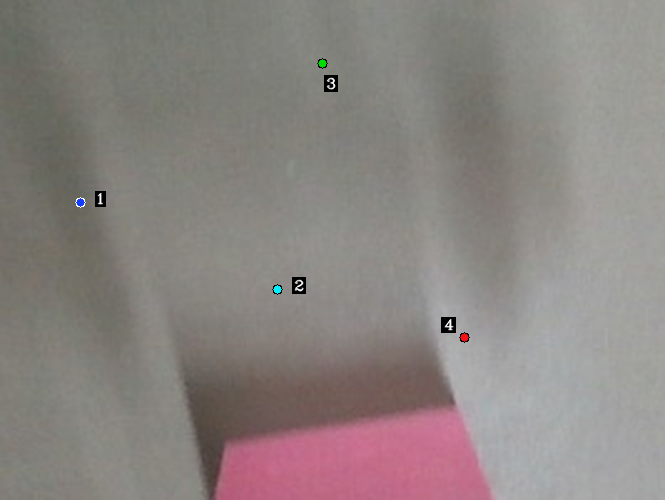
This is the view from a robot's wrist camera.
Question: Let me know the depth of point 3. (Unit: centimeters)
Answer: Approximately 22.4 cm.

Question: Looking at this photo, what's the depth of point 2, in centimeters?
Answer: Approximately 23.4 cm.

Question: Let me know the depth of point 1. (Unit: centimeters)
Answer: Approximately 23.0 cm.

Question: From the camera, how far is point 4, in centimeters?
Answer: Approximately 23.6 cm.

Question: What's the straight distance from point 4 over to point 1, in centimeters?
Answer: Approximately 9.3 cm.

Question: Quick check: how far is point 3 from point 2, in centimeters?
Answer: Approximately 5.3 cm.

